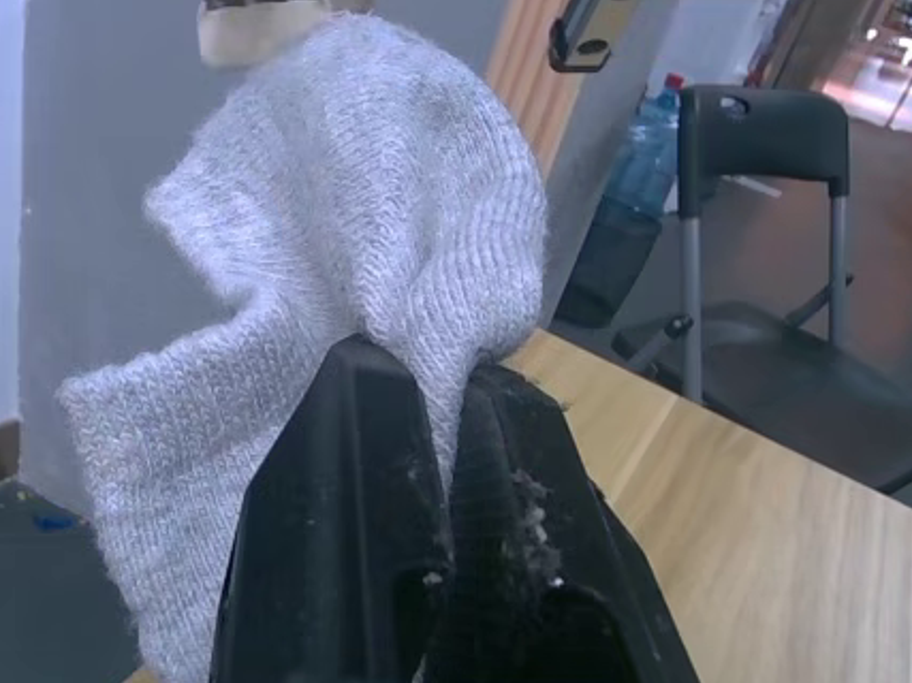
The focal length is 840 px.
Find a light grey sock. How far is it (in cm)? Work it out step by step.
Pixel: (359, 195)
Opposite edges: (103, 547), (501, 106)
Size in the image = √((501 - 103)² + (547 - 106)²) = 594 px
Real size ≈ 7.3 cm
Depth = focal length × real size / size in the image = 840 × 7.3 / 594 = 10.3 cm
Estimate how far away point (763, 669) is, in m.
0.322
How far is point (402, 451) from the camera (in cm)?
6.8
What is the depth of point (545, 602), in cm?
6.3
